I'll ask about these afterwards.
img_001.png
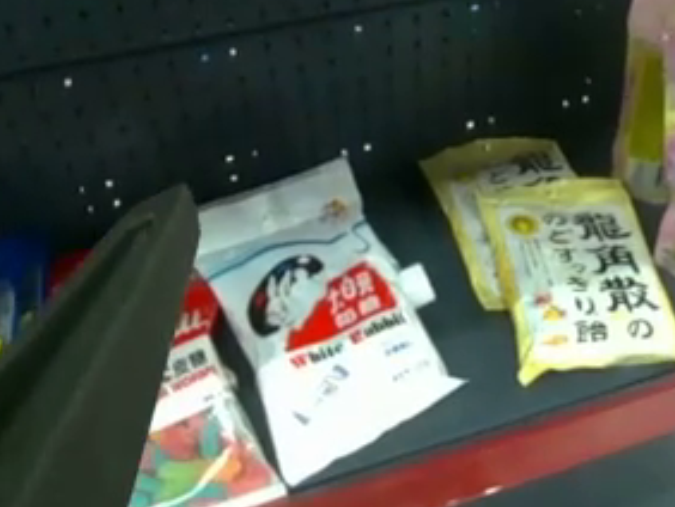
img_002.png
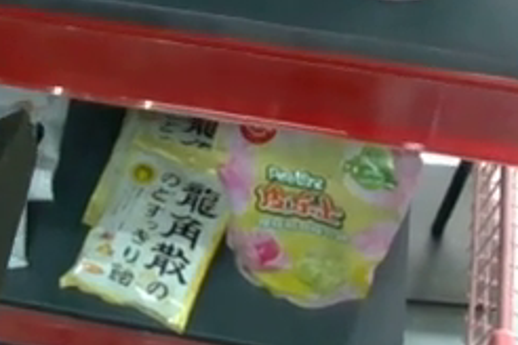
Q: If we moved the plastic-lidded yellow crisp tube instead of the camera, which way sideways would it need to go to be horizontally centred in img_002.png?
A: Right
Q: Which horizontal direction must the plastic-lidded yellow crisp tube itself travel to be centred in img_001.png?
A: Left
